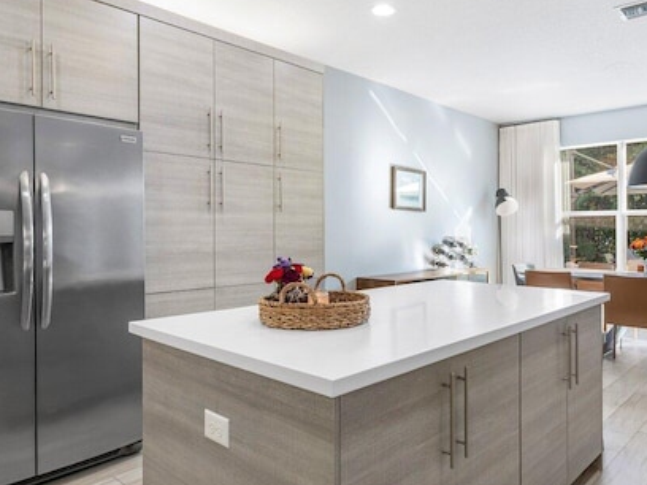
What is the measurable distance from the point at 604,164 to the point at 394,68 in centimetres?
315

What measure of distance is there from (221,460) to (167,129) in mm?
2089

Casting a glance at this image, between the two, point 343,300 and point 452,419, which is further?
point 343,300

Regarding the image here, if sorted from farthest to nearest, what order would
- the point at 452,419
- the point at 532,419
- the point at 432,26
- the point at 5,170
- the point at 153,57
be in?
1. the point at 432,26
2. the point at 153,57
3. the point at 5,170
4. the point at 532,419
5. the point at 452,419

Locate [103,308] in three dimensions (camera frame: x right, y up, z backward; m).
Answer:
(-1.07, -0.32, -2.67)

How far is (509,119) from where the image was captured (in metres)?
6.40

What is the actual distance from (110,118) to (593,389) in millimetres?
2757

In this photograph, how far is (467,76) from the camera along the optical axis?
15.1 ft

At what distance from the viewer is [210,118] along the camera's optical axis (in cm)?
320

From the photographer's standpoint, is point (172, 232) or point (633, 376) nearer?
point (172, 232)

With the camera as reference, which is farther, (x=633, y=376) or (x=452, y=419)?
(x=633, y=376)

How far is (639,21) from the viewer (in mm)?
3261

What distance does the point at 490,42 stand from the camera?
375 centimetres

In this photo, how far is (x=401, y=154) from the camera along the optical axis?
17.1ft

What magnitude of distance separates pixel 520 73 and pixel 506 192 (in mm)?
2026

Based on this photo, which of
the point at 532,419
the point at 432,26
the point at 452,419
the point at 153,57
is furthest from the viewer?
the point at 432,26

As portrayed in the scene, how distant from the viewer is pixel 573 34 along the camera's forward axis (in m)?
3.53

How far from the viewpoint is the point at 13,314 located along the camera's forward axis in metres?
2.42

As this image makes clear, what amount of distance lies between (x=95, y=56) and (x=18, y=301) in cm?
126

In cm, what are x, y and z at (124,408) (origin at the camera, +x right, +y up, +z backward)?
(-100, -85, -276)

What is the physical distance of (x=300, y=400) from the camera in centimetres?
121

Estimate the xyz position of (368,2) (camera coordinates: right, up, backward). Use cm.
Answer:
(29, 149, -318)

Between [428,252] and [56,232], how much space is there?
3.81m
